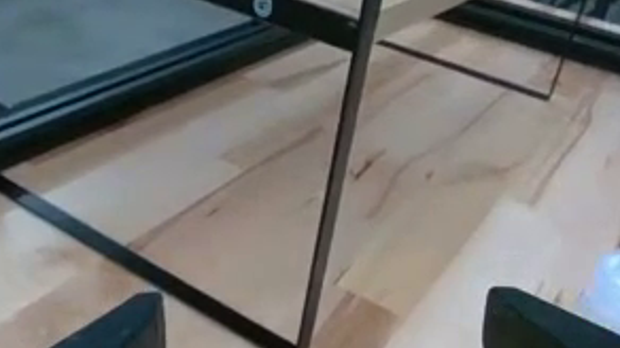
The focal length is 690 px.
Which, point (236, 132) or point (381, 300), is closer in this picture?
point (381, 300)

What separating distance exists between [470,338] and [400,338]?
34 mm

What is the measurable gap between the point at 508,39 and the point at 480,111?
0.213 m

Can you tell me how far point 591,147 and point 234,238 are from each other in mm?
309

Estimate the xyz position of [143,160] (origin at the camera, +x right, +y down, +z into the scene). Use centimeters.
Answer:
(-10.1, -0.8, 41.0)

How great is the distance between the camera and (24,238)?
327 mm

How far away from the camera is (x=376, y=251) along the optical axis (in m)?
0.368

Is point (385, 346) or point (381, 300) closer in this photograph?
point (385, 346)

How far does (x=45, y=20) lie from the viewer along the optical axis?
283.8 cm

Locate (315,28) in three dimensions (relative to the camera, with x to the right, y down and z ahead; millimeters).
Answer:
(1, -47, 228)

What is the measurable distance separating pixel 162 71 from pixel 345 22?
0.295m

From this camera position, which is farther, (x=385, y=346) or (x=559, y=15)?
(x=559, y=15)

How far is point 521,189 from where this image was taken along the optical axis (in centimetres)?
45.5

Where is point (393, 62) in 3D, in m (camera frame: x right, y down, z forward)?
(0.073, -0.098, 0.623)

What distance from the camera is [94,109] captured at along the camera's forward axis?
1.407 feet

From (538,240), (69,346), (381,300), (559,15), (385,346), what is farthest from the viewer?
(559,15)

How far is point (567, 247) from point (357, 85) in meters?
0.228

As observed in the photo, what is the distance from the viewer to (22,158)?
0.385 m

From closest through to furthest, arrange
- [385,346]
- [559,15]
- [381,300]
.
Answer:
[385,346], [381,300], [559,15]

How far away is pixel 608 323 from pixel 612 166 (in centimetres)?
25.7

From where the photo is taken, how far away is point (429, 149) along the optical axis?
484mm

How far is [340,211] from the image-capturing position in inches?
15.61

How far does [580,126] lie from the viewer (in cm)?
56.5
